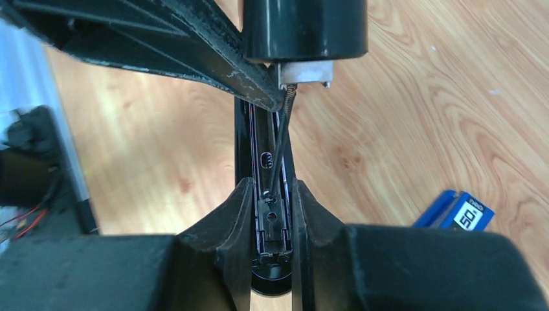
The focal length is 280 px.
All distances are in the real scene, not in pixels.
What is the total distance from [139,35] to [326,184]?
204 millimetres

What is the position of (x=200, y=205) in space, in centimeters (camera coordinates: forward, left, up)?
(28.8, 7.4, -5.3)

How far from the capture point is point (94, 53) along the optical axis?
0.10m

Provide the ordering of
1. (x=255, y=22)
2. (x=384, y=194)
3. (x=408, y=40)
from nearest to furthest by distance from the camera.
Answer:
1. (x=255, y=22)
2. (x=384, y=194)
3. (x=408, y=40)

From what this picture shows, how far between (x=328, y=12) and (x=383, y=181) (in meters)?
0.21

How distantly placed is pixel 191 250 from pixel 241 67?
2.35 inches

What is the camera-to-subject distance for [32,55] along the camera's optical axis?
0.40 metres

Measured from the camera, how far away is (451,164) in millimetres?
237

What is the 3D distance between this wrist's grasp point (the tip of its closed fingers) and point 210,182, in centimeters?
15.3

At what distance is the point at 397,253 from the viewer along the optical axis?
0.03 meters

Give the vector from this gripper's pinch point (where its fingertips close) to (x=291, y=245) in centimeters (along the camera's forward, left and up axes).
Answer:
(-3.5, -1.4, -2.0)

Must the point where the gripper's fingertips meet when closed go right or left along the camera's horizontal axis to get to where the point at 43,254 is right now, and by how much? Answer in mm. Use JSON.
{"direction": "left", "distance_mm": 21}

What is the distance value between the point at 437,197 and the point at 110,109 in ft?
1.22

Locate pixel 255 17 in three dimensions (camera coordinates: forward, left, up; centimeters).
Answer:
(7.1, 0.4, 3.5)

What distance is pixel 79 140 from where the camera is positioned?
348mm

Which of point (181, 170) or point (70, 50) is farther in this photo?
point (181, 170)

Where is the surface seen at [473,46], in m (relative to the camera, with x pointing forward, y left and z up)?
(0.252, -0.185, 0.099)

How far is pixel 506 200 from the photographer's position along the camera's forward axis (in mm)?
221

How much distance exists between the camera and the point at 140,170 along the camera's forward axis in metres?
0.32

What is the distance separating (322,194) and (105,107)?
0.949ft

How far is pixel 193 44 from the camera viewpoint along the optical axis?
3.28 inches

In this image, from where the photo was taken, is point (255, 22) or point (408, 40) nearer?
point (255, 22)

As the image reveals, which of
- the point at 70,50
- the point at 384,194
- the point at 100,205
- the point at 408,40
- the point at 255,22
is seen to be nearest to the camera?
the point at 255,22

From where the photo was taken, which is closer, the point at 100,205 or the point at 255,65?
the point at 255,65

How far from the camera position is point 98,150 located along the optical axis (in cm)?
33.7

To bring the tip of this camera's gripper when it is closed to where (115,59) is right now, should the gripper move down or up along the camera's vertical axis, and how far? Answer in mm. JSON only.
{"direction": "up", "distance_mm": 53}

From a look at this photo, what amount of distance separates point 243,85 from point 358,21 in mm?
41
